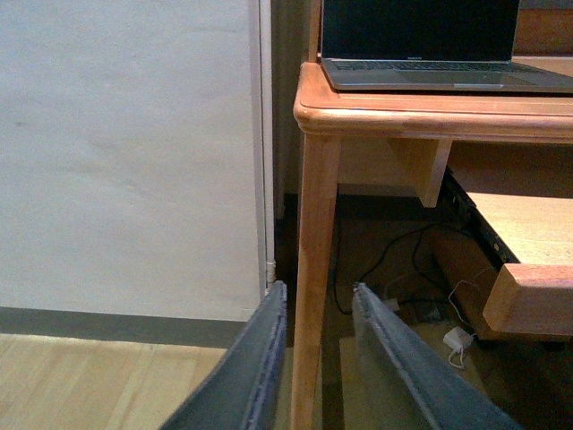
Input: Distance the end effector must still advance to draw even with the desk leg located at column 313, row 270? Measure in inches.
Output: approx. 11.1 in
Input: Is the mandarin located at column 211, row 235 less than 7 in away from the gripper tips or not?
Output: no mandarin visible
